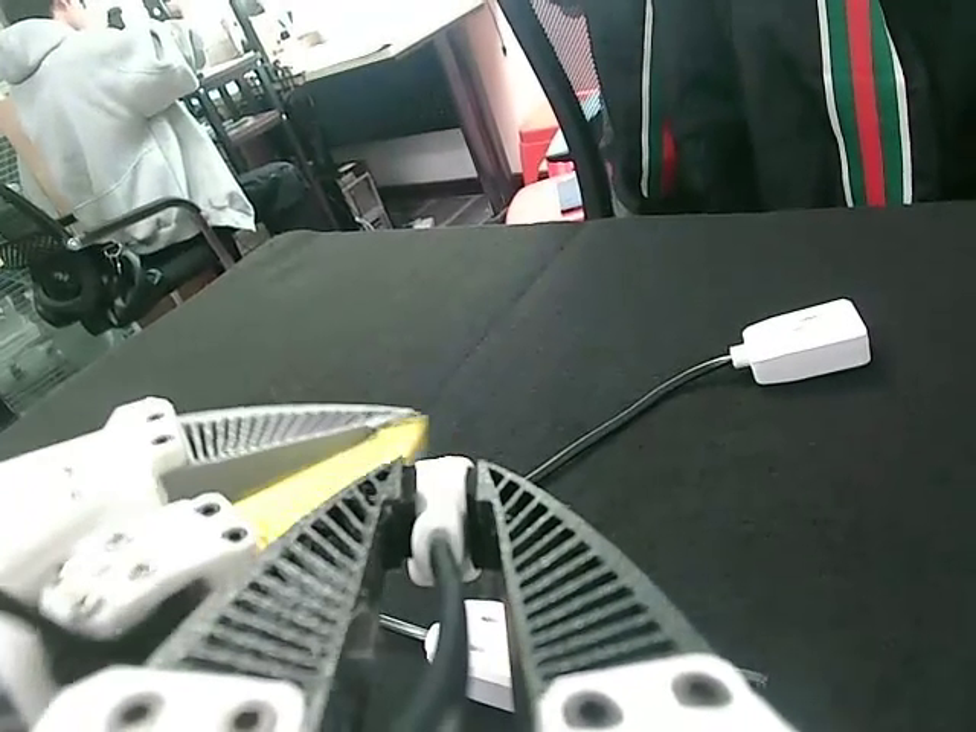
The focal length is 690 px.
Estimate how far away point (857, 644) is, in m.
0.21
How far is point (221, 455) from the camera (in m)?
0.18
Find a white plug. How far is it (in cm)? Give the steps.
Location: (815, 342)
Edge pixels: (791, 313), (807, 377)
Size in the image = sqrt((807 - 791)**2 + (377 - 313)**2) = 66 px
Real size ~ 3.0 cm
Depth = focal length * real size / size in the image = 690 * 3.0 / 66 = 31.4 cm
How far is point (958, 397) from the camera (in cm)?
26.7
